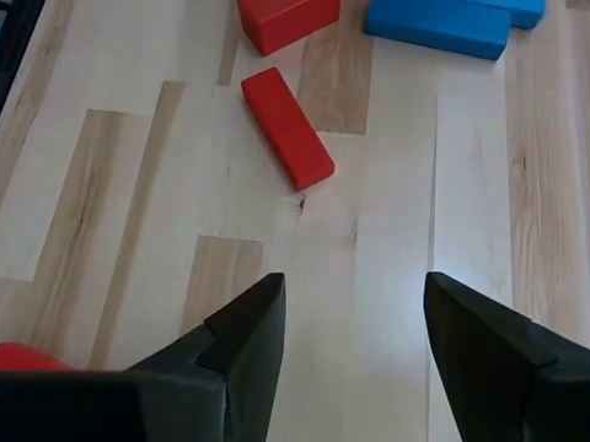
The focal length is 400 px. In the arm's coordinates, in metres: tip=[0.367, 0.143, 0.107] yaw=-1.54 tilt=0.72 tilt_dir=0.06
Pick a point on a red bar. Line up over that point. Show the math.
Red bar: at (284, 129)
Going straight down, the gripper lands at: (342, 330)
Error right in the image ≈ -0.032 m
Error up in the image ≈ 0.109 m
Image right, in the arm's axes = (cos(yaw), sin(yaw)) = (cos(-1.54), sin(-1.54)) = (0.031, -1.000)
Image up, in the arm's axes = (-sin(yaw), cos(yaw)) = (1.000, 0.031)
Move = error right · image right + error up · image up = -0.032 · (0.031, -1.000) + 0.109 · (1.000, 0.031) = (0.108, 0.035) m
New position = tip + move = (0.367, 0.143) + (0.108, 0.035) = (0.475, 0.178) m
Length of the move = √(0.108² + 0.035²) = 0.114 m
Already lined up (within 0.02 m)? 0.114 ≥ 0.02, so no
